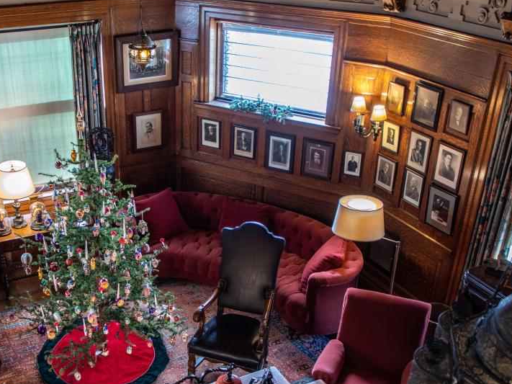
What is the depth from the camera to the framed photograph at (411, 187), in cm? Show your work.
Opposite edges: (415, 171), (410, 204)
True size parallel to the image plane: about 32.3 cm
Size in the image = sqrt((415 - 410)^2 + (204 - 171)^2) = 33 px
Focal length: about 630 px
Distance from the camera = focal length * true size / size in the image = 630 * 32.3 / 33 = 616.6 cm
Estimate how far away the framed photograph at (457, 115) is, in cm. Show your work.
Opposite edges: (461, 101), (456, 134)
True size parallel to the image plane: about 29.0 cm
Size in the image = sqrt((461 - 456)^2 + (134 - 101)^2) = 33 px
Distance from the camera = focal length * true size / size in the image = 630 * 29.0 / 33 = 553.6 cm
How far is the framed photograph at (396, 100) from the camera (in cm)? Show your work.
Opposite edges: (397, 82), (393, 114)
True size parallel to the image plane: about 31.1 cm
Size in the image = sqrt((397 - 393)^2 + (114 - 82)^2) = 32 px
Distance from the camera = focal length * true size / size in the image = 630 * 31.1 / 32 = 612.3 cm
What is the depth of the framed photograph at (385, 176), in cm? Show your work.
Opposite edges: (387, 157), (383, 189)
True size parallel to the image plane: about 32.7 cm
Size in the image = sqrt((387 - 383)^2 + (189 - 157)^2) = 32 px
Distance from the camera = focal length * true size / size in the image = 630 * 32.7 / 32 = 643.8 cm
